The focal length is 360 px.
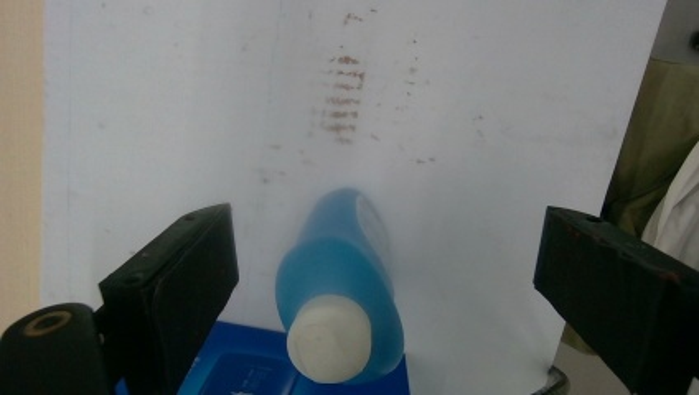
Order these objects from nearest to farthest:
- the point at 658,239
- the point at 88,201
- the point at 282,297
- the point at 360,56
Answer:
the point at 282,297 → the point at 360,56 → the point at 88,201 → the point at 658,239

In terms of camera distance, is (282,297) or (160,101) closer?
(282,297)

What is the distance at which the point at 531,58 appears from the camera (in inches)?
11.75

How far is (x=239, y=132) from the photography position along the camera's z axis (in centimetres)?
31.2

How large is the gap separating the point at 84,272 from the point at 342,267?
311 millimetres

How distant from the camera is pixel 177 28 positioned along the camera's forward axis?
0.300 m

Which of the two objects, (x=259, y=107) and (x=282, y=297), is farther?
(x=259, y=107)

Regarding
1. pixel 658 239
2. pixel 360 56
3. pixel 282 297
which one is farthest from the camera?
pixel 658 239

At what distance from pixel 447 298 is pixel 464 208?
0.282 feet

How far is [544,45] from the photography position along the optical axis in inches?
11.68

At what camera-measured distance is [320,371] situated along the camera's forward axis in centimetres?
13.2

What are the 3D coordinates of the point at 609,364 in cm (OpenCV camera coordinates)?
(5.4, 3.5, 7.4)

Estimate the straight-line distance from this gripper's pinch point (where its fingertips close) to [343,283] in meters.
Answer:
0.048

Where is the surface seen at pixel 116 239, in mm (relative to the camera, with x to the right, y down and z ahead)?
(-219, 39, 333)

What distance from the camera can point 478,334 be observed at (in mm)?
335

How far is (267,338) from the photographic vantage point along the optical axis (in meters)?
0.328

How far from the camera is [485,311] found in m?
0.331

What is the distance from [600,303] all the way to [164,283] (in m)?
0.088

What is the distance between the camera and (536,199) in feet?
1.029

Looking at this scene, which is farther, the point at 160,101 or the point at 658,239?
the point at 658,239

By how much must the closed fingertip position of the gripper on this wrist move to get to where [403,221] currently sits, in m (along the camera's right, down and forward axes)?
(0.038, 0.013, 0.207)

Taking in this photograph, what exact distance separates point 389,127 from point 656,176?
341 millimetres

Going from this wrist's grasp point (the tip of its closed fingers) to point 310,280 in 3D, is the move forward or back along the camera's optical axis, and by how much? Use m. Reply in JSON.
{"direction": "forward", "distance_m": 0.040}

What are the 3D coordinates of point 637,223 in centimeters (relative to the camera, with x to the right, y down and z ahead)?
(33.7, 2.9, 41.7)

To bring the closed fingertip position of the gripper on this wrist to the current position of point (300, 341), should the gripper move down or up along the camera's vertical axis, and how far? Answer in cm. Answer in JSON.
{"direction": "down", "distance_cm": 4.4}

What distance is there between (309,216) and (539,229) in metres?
0.205

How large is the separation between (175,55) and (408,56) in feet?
0.648
